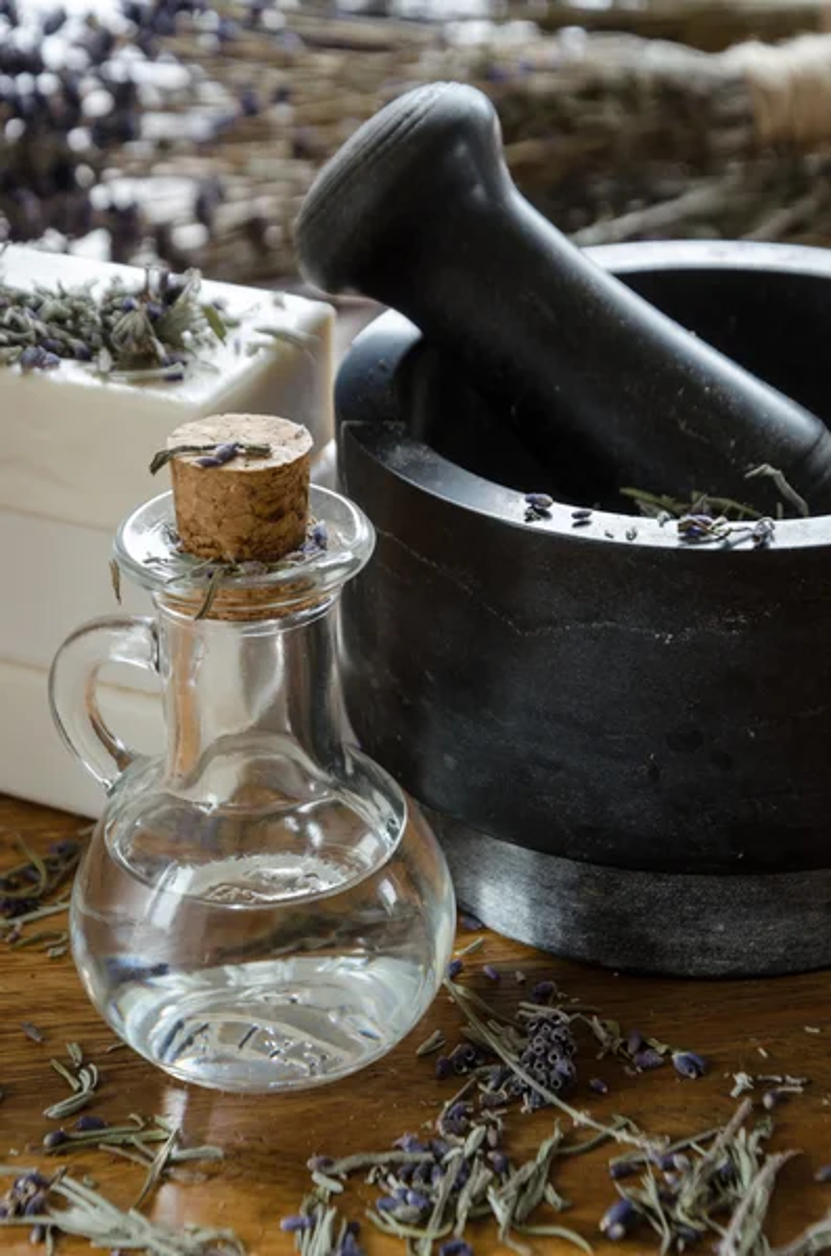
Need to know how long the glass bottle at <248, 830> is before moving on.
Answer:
approx. 104 mm
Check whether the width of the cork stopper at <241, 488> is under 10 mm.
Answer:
no
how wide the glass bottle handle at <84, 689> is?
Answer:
approx. 19 mm
